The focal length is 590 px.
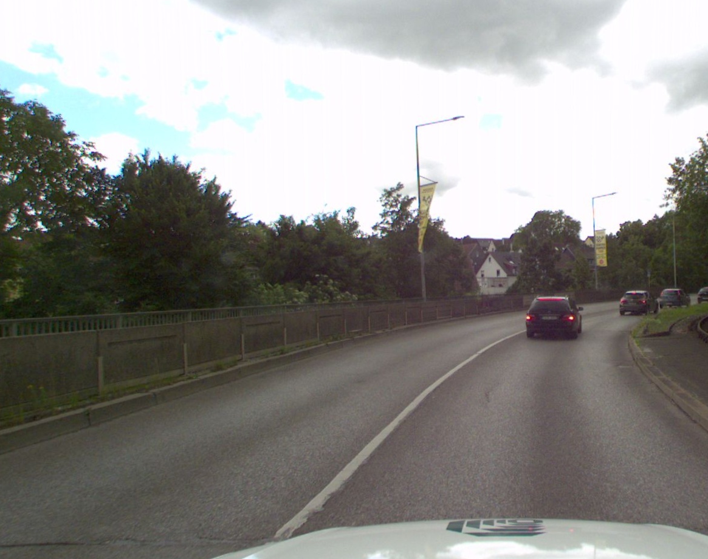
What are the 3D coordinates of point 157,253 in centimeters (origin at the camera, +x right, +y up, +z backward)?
(-786, 104, -2741)

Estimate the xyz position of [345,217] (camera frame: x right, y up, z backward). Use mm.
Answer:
(-198, 3988, -40344)

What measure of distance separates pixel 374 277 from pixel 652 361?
25.4 meters

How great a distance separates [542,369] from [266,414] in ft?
19.9

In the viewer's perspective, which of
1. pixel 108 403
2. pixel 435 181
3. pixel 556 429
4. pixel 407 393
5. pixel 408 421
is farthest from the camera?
pixel 435 181

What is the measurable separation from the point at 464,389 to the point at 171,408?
426cm

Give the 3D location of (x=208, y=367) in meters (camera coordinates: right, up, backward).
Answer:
(-2.46, -1.59, -11.44)

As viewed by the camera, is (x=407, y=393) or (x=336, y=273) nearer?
(x=407, y=393)

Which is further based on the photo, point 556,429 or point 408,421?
point 408,421

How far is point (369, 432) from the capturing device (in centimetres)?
682

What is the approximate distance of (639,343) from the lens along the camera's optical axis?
14.9 m

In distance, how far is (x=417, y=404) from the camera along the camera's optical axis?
8358 mm

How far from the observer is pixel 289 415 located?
7.98 metres

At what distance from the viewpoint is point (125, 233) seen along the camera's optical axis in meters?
31.3

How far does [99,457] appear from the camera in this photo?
246 inches

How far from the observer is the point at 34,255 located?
32.5 metres

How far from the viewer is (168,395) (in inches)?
374

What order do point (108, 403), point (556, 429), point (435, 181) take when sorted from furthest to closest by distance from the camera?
1. point (435, 181)
2. point (108, 403)
3. point (556, 429)

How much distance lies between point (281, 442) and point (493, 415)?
2636mm

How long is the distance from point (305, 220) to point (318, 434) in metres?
29.2

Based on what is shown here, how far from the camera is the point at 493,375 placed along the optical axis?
1102cm

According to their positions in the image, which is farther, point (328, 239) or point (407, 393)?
point (328, 239)

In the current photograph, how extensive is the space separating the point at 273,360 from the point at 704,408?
29.4 feet
